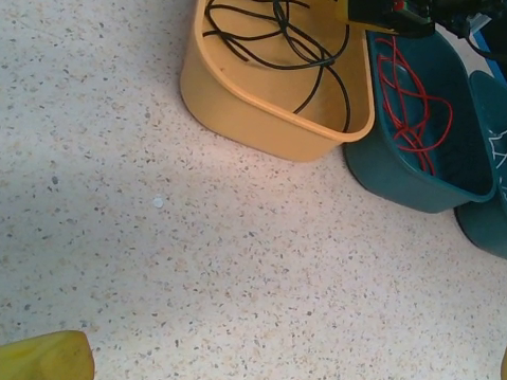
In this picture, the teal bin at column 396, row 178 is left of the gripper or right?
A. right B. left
A
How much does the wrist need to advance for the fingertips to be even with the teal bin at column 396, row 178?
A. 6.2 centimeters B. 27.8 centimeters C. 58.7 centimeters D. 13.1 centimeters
B
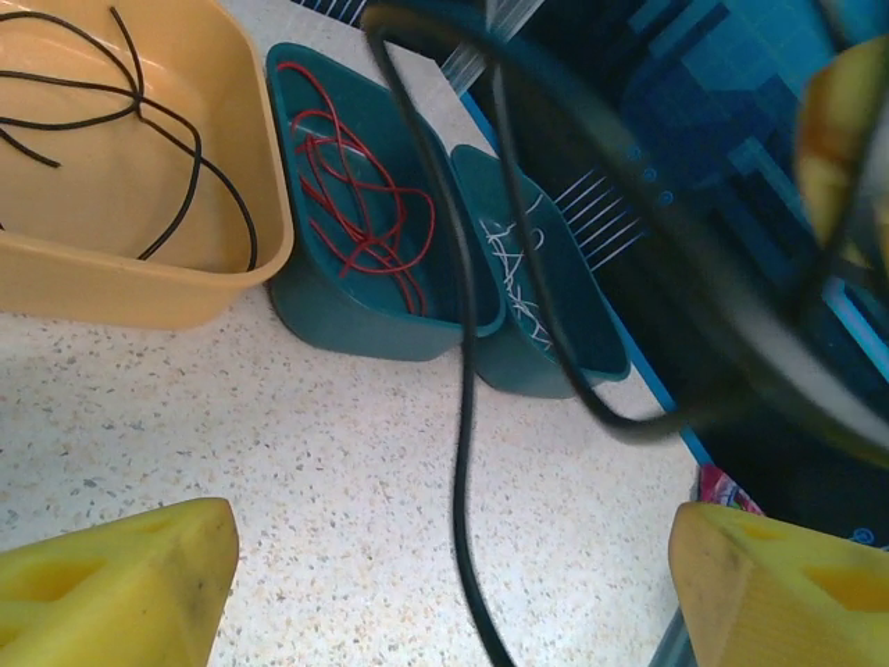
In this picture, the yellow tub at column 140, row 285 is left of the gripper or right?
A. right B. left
B
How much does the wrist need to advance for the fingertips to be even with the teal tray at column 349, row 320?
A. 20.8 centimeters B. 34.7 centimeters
A
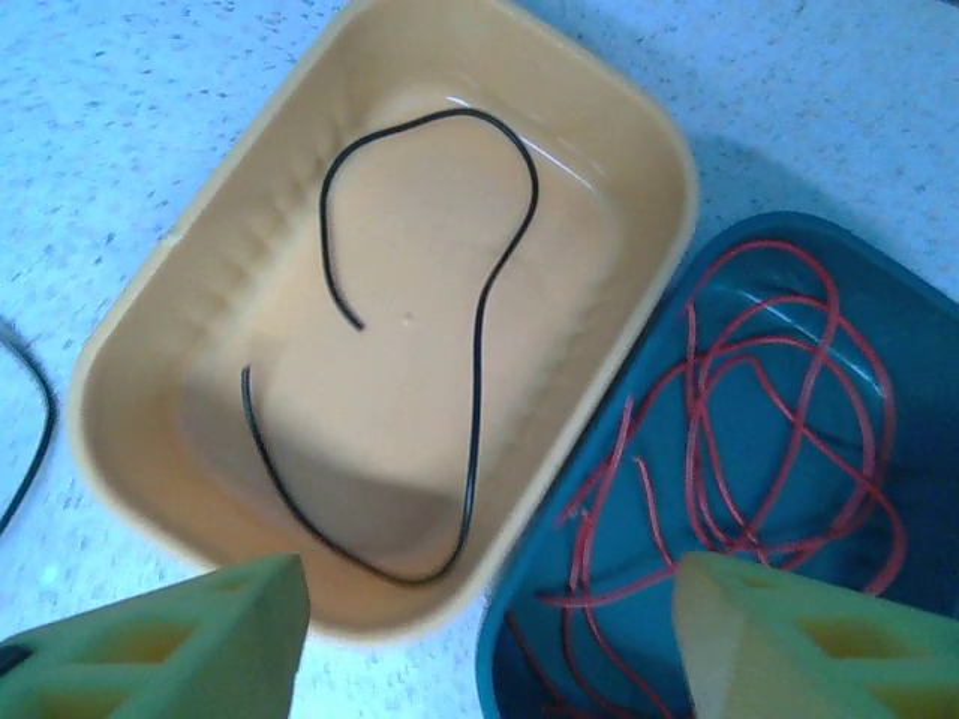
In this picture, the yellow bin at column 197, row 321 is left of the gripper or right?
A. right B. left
B
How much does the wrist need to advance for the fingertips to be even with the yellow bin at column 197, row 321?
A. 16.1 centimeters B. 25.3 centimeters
A
